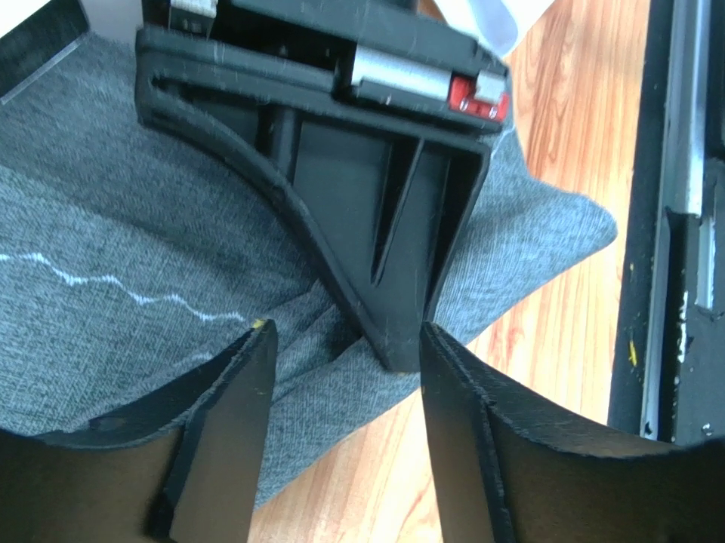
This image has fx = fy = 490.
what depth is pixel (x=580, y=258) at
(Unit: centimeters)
19.8 centimeters
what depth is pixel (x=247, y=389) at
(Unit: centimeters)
10.5 centimeters
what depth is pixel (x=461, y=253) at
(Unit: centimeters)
18.5 centimeters
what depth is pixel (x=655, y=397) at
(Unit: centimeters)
25.9 centimeters
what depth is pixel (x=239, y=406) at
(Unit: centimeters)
9.9 centimeters
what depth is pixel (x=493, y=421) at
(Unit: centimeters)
7.9 centimeters
